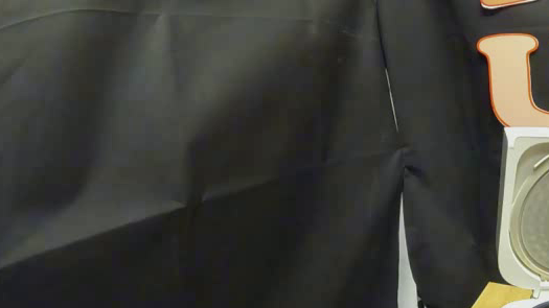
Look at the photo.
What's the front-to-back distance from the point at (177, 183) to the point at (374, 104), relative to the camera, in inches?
13.9 in

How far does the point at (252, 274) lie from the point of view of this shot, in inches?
25.3 in

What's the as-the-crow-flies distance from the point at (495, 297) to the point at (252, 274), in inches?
22.3 in

